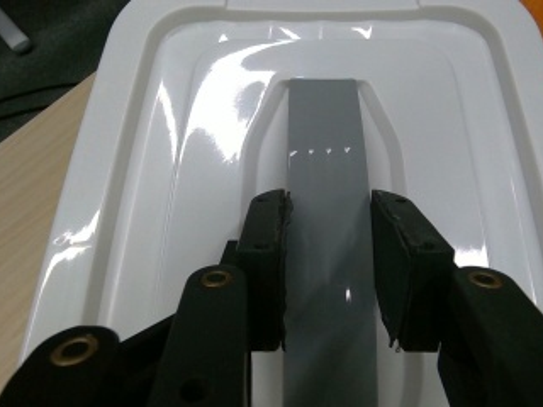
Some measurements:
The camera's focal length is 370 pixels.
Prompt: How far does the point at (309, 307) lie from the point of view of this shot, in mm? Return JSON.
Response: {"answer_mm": 92}

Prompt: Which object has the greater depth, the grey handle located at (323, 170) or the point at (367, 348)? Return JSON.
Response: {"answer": "grey handle located at (323, 170)"}

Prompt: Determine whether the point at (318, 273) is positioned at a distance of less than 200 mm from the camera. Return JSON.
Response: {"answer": true}

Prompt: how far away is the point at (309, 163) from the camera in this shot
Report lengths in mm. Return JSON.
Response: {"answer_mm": 112}

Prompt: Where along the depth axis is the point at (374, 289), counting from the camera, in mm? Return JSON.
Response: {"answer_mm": 93}

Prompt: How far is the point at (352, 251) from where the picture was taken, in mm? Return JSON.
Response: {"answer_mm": 97}

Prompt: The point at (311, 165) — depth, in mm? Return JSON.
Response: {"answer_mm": 111}

